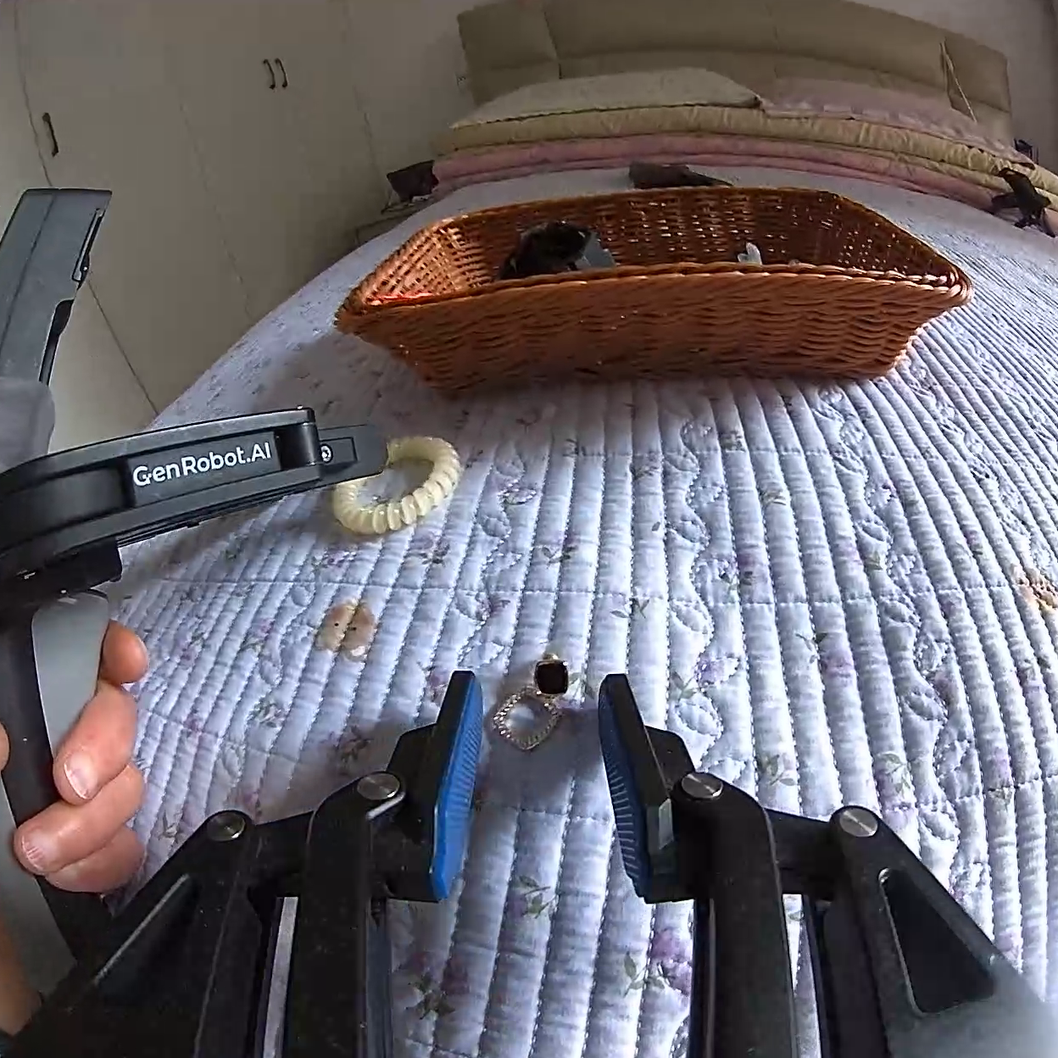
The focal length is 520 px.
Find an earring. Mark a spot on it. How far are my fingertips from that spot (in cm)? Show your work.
Where the fingertips would meet: pixel (545, 698), depth ≈ 12.9 cm
Earring: pixel (550, 672), depth ≈ 13.1 cm
Forward = object depth - fingertip depth = 13.1 - 12.9 = 0.2 cm
Right of the fingertips ≈ 0.1 cm
Down from the fingertips ≈ -0.6 cm
Distance = sqrt(forward^2 + right^2 + down^2) = sqrt(0.2^2 + 0.1^2 + (-0.6)^2) = 0.6 cm
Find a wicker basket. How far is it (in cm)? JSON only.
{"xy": [842, 290], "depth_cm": 15.1}
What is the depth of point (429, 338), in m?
0.201
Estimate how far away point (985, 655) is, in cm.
11.0
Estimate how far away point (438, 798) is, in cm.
7.5
